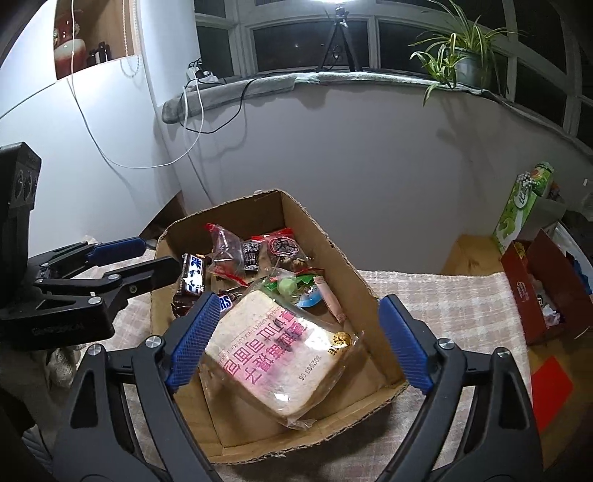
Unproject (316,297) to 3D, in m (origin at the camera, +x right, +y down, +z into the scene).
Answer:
(0.017, 0.059, 0.208)

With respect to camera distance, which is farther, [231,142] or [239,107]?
[231,142]

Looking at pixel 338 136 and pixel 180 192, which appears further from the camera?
pixel 180 192

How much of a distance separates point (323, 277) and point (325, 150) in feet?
1.33

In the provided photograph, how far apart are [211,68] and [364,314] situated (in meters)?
1.33

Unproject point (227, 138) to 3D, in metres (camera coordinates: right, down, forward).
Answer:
(-0.197, -0.268, 0.577)

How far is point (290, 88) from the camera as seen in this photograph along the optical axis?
0.46 meters

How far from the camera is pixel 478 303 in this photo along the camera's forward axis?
192 millimetres

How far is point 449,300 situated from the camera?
0.20 meters

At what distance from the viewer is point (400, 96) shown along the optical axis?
1.352 feet

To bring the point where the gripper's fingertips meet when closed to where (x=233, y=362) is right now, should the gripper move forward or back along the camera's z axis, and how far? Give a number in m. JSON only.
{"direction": "forward", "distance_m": 0.019}

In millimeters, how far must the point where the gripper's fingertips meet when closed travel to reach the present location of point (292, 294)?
78

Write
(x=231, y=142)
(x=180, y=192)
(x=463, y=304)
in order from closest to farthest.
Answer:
(x=463, y=304), (x=231, y=142), (x=180, y=192)

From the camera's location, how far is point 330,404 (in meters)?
0.14

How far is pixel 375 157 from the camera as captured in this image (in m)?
0.53

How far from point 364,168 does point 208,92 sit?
18.34 inches

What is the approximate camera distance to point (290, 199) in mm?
267

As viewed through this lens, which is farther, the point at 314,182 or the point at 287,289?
the point at 314,182

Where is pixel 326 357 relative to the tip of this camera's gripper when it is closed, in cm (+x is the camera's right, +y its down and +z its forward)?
(2.0, 5.3, 1.8)

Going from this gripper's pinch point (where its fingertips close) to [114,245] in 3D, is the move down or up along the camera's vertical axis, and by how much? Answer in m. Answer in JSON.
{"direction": "up", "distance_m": 0.027}

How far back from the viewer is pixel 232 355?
0.15 m

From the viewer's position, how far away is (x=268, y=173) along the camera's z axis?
626mm

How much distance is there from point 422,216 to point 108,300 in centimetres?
70.0

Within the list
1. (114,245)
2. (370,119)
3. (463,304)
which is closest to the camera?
(114,245)

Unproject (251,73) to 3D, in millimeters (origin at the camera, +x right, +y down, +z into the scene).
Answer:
(-266, -915, 1048)

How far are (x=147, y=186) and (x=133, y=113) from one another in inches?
9.24

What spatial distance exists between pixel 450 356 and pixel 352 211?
60.7cm
